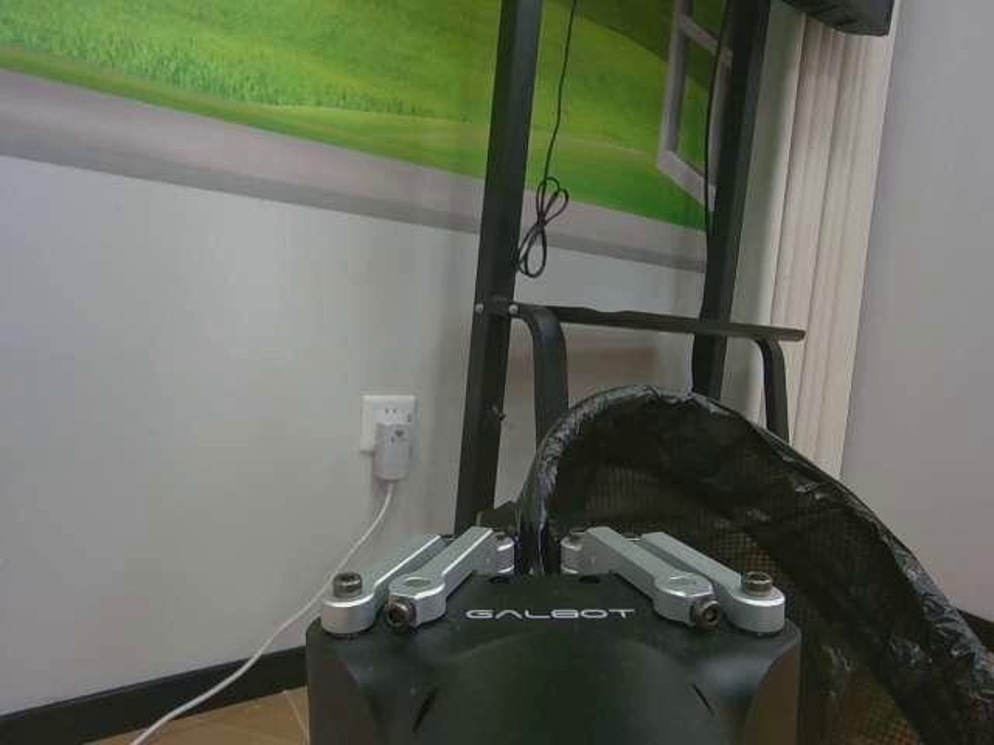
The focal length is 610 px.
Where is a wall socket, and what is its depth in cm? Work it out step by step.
Position in the image: (389, 410)
Opposite edges: (361, 423), (413, 423)
Apparent span = 413 - 361 = 52 px
Real span ~ 8.0 cm
Depth = focal length * real span / apparent span = 610 * 8.0 / 52 = 93.8 cm
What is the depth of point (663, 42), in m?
1.12
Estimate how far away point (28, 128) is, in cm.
63.7
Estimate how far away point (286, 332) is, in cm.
81.7
